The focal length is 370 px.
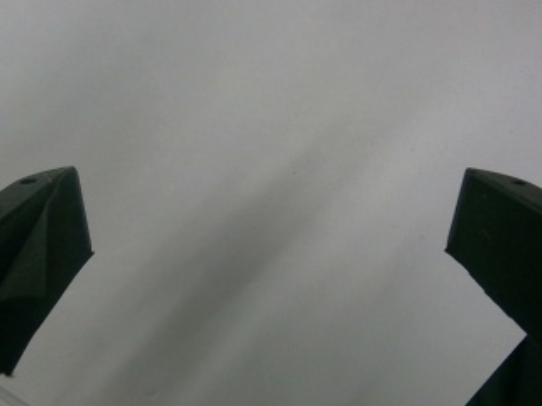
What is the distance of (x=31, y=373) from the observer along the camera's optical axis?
0.144 metres

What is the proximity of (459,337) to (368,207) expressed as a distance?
0.076 meters

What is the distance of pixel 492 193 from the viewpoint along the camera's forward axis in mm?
82

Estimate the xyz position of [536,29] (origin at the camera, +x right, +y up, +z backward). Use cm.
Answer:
(11.6, 7.6, -16.7)

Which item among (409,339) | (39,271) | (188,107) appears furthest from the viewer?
(409,339)

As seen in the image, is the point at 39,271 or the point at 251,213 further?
the point at 251,213

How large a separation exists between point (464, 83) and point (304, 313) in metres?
0.122

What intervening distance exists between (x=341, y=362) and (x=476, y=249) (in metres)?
0.099

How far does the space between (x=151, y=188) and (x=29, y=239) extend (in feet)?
0.264

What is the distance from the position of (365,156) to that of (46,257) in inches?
4.95

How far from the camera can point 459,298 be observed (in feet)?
0.561

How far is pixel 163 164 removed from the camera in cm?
14.6

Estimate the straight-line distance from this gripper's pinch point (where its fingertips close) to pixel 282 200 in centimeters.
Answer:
4.7

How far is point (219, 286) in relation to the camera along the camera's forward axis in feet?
0.503

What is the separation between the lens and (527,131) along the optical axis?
170 millimetres

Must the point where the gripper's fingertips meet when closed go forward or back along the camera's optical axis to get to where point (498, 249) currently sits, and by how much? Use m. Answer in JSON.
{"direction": "back", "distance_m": 0.027}

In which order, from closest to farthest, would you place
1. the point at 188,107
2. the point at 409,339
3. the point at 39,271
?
the point at 39,271 → the point at 188,107 → the point at 409,339

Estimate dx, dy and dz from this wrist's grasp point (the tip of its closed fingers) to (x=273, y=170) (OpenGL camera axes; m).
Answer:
(0.002, 0.009, -0.046)

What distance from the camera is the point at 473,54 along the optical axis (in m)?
0.163

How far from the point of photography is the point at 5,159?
137mm

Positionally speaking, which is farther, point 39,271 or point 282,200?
point 282,200

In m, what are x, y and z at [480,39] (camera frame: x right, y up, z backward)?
(0.091, 0.071, -0.163)

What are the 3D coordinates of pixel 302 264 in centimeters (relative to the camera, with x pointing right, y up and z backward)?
(1.3, -2.6, -15.8)

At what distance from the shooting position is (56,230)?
7.6 cm

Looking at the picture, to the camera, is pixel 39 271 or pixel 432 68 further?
pixel 432 68

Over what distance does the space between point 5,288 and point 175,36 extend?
116mm

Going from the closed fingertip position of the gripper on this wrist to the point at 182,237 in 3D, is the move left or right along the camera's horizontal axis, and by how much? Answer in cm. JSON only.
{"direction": "left", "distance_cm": 3.6}
